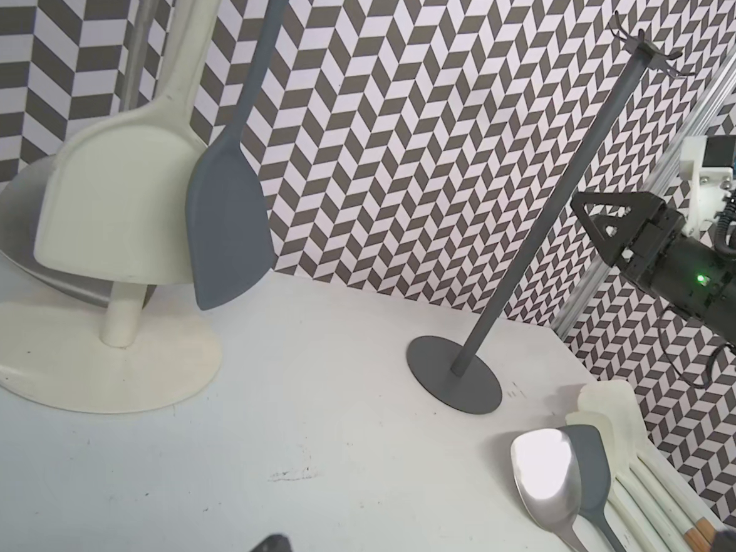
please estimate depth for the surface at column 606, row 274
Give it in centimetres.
79.7 cm or so.
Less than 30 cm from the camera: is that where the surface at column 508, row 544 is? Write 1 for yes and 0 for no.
0
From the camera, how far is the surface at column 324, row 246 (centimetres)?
It's 61.3 cm away.
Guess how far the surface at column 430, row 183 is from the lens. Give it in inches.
I'd estimate 23.9 in.
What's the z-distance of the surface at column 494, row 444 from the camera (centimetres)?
That's 46.3 cm.
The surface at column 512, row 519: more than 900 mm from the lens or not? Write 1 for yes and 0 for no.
0
